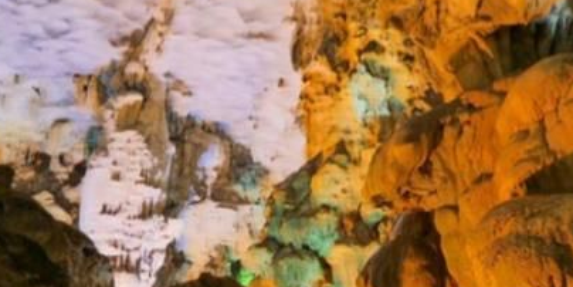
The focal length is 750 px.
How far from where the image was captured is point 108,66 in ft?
37.9

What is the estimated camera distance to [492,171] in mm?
3183

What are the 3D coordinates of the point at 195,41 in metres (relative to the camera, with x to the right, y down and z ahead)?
(-1.36, -1.51, 11.17)

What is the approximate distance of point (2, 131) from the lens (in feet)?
38.7

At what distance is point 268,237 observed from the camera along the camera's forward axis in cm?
793

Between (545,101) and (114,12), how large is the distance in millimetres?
9290

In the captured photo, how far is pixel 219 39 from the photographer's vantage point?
1111cm

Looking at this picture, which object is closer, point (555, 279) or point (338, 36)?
point (555, 279)

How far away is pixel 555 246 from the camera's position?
2234 mm

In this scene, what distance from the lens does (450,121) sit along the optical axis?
3.44 meters

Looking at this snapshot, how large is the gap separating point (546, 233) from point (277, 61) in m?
9.03

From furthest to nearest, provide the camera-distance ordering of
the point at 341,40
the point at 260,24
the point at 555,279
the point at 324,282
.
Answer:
1. the point at 260,24
2. the point at 341,40
3. the point at 324,282
4. the point at 555,279

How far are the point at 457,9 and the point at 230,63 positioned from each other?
305 inches

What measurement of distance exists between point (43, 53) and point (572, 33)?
929 centimetres

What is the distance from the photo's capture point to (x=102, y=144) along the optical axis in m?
11.5

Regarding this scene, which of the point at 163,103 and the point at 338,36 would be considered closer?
the point at 338,36

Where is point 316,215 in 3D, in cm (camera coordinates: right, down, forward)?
(31, 73, 756)

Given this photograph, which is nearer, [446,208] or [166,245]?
[446,208]

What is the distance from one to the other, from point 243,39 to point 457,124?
7862 mm

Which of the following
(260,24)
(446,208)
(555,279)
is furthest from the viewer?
(260,24)

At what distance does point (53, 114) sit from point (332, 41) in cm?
514

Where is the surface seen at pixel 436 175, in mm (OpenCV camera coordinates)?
(687, 146, 3410)

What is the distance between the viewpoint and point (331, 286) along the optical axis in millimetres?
7439
